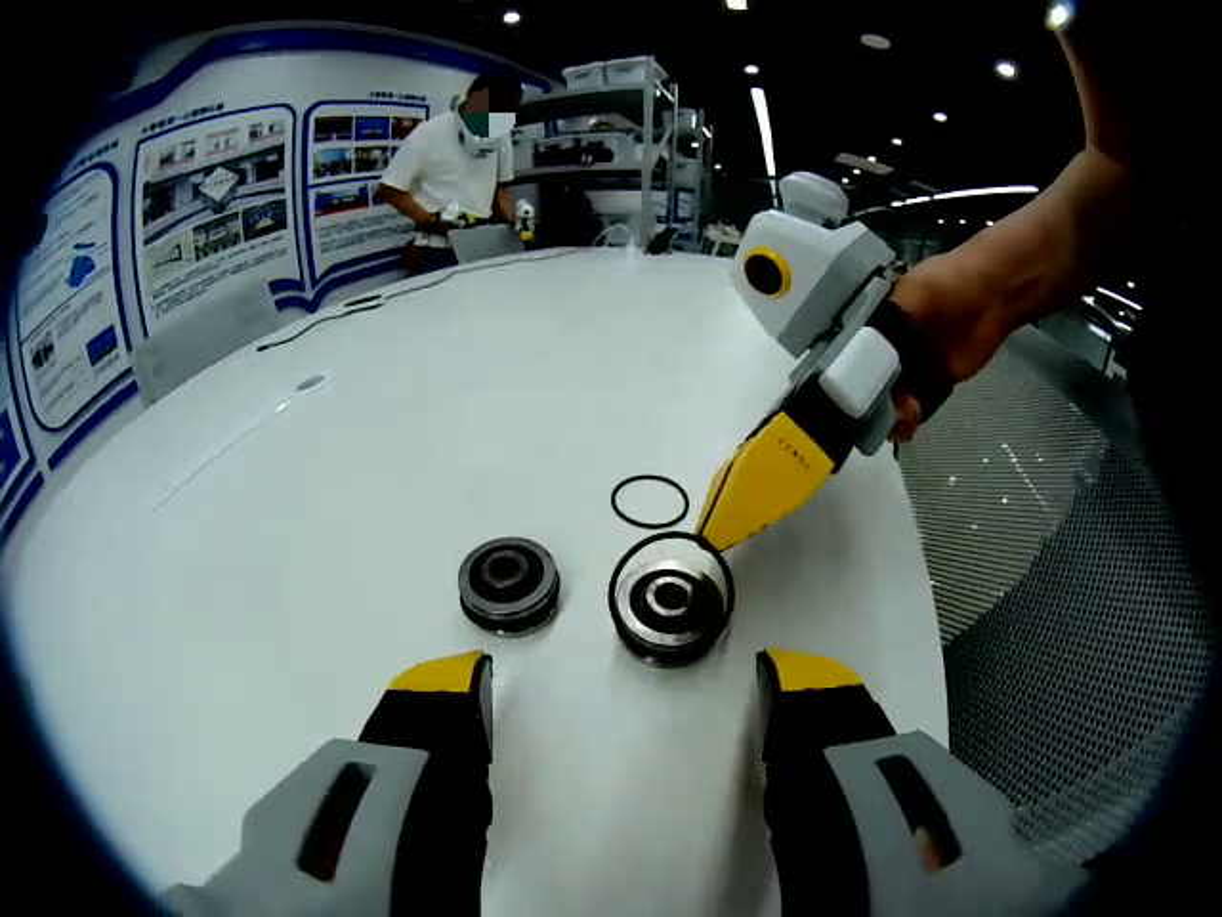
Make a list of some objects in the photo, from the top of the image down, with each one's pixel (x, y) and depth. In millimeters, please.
- white storage bin: [524, 148], 2031 mm
- white storage bin: [625, 151], 1913 mm
- white storage bin: [686, 172], 2733 mm
- white storage bin: [611, 203], 2302 mm
- gray laptop: [478, 243], 1396 mm
- round metal bearing: [508, 585], 149 mm
- round metal bearing: [671, 597], 149 mm

